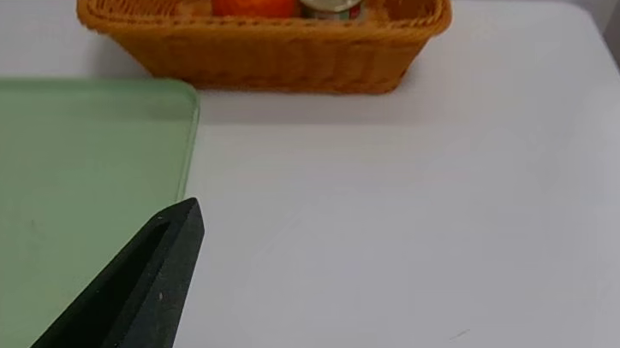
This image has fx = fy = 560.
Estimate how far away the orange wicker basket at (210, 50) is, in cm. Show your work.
True span ~ 28.6 cm
Edges: (78, 12), (450, 12)
Span in the image = 450 - 78 = 372 px
Depth = focal length * true span / span in the image = 560 * 28.6 / 372 = 43.1 cm
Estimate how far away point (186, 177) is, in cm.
42.8
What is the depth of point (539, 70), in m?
0.55
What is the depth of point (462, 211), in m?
0.43
